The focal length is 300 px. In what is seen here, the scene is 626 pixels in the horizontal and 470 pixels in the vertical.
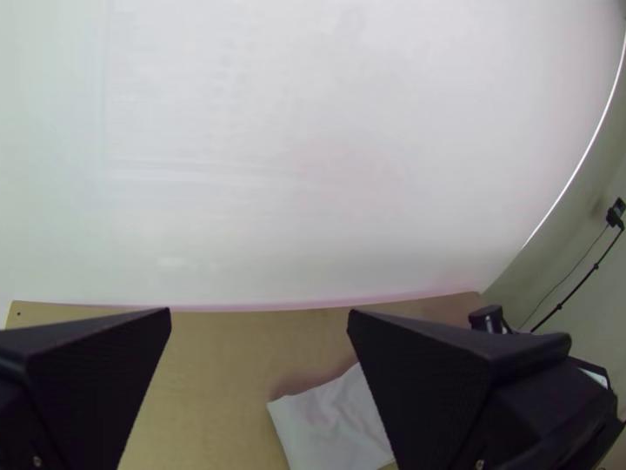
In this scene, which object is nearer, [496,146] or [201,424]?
[201,424]

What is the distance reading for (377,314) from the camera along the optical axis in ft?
0.30

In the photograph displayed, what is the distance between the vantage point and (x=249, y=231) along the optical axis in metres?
0.42

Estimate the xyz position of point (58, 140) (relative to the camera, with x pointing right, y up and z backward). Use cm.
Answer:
(-26.9, 10.7, -22.6)

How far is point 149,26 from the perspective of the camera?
0.20 meters

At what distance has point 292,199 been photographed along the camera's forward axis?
41.2 centimetres

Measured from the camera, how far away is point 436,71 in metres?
0.34

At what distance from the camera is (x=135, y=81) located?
0.751 ft

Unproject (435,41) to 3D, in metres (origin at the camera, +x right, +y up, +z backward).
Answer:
(0.170, 0.245, -0.306)

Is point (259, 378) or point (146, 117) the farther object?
point (259, 378)

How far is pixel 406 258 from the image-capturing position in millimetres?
626

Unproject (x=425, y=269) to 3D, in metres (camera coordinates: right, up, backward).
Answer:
(0.278, -0.082, -0.698)

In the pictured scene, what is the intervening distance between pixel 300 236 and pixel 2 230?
1.515 feet

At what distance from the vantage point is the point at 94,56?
19.1cm

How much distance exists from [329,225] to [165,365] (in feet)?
1.11

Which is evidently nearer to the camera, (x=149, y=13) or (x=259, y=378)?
(x=149, y=13)

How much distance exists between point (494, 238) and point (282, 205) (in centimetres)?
69.6

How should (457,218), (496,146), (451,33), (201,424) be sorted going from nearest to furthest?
(451,33) → (201,424) → (496,146) → (457,218)

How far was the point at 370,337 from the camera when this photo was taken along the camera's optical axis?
91 millimetres

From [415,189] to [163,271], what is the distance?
429mm

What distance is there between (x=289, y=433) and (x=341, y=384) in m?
0.13

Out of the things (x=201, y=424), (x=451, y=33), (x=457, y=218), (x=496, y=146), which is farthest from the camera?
(x=457, y=218)

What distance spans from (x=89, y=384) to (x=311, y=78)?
330 mm
